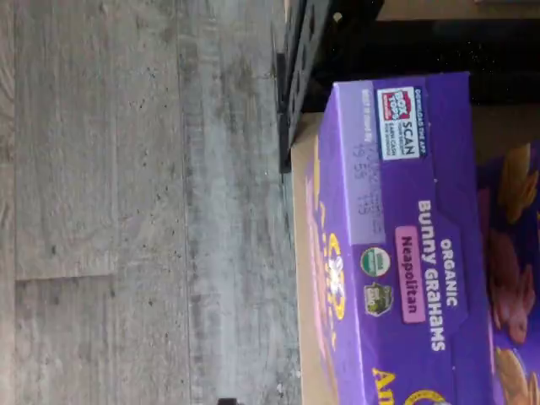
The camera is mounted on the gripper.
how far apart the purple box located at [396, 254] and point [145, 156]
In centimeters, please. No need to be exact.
32 cm
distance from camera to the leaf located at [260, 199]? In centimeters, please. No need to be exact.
can't see any leaf
